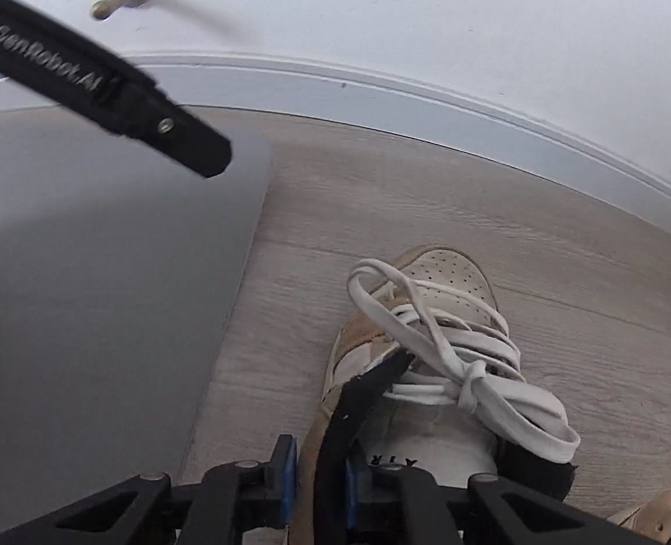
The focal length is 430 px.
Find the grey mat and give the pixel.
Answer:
[87, 300]

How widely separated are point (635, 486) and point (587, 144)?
352mm

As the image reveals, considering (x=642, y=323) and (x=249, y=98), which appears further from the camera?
(x=249, y=98)

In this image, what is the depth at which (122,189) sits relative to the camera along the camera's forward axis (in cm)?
31.7

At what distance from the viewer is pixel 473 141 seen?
43.8cm

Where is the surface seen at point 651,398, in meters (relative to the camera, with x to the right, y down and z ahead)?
(0.268, 0.093, 0.281)

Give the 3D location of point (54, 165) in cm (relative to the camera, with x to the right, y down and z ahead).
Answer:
(-25.5, -10.9, 33.0)

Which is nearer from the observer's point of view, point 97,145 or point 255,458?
point 255,458

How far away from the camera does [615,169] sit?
420 mm

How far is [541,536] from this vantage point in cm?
5.6

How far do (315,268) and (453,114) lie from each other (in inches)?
9.47

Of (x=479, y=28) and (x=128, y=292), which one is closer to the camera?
(x=128, y=292)

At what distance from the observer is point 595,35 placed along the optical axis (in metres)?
0.33

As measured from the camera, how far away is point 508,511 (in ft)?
0.22

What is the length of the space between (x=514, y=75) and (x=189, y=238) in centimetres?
34.8

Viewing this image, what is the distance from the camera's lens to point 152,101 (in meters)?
0.12

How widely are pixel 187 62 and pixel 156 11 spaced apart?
0.231 feet

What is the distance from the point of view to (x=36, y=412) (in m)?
0.19
